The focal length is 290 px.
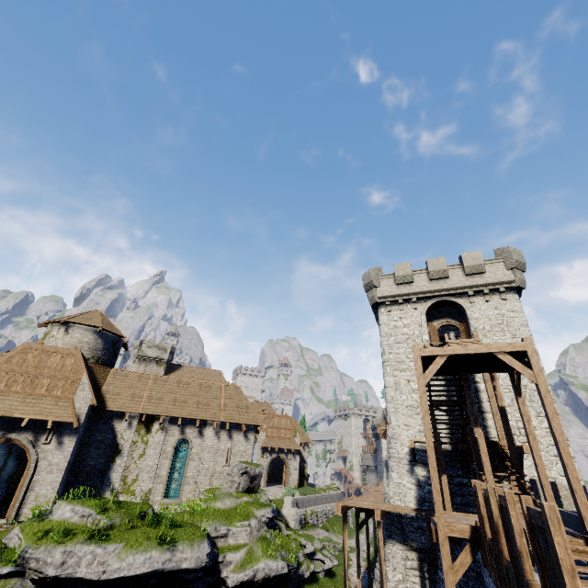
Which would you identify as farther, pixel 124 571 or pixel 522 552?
pixel 124 571

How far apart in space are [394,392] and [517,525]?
17.2m

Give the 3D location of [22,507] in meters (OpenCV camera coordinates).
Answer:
(-14.33, 11.28, 15.52)

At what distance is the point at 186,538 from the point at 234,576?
11.2 feet

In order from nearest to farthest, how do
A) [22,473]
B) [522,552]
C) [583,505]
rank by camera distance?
1. [522,552]
2. [583,505]
3. [22,473]

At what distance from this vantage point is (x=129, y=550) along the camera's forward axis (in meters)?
12.0

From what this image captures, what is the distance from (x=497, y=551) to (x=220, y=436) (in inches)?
805

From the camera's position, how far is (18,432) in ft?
54.7

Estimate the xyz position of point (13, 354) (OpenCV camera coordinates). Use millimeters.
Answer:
(-17229, 3694, 18047)

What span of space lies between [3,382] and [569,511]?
28840 mm

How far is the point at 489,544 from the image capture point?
7.41 metres

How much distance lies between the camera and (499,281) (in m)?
21.5

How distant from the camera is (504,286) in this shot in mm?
21359

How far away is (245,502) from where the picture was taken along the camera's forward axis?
734 inches

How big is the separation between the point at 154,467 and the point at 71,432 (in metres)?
6.13

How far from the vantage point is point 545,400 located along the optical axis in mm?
9945

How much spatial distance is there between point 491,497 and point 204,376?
217 feet

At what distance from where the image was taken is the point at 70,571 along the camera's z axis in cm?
1093

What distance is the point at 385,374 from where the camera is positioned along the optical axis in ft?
72.3

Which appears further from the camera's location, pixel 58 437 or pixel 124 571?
pixel 58 437

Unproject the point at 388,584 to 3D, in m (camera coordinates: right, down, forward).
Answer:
(4.97, 15.36, 15.53)

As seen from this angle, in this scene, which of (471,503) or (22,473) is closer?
(471,503)

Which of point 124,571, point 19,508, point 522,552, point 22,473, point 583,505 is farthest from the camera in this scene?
point 22,473
